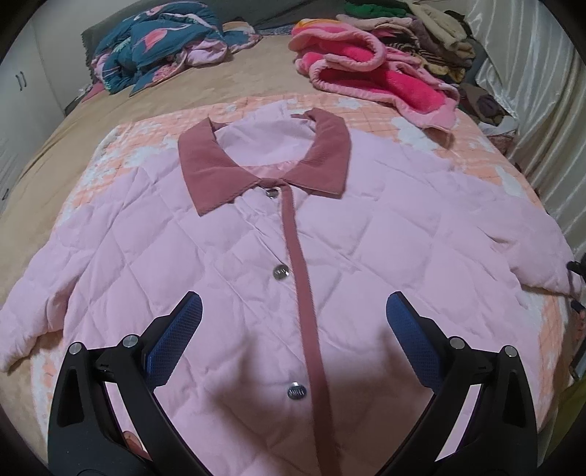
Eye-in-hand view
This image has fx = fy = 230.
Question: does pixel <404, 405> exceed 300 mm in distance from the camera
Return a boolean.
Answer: false

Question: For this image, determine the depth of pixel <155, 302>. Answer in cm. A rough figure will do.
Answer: Its depth is about 17 cm.

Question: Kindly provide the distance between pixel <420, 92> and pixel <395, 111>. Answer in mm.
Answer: 81 mm or so.

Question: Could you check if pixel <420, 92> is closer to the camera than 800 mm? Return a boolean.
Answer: true

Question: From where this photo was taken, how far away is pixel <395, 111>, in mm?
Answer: That's 413 mm.

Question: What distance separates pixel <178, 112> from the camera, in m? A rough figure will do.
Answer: Pixel <178, 112> sits about 0.42 m away.

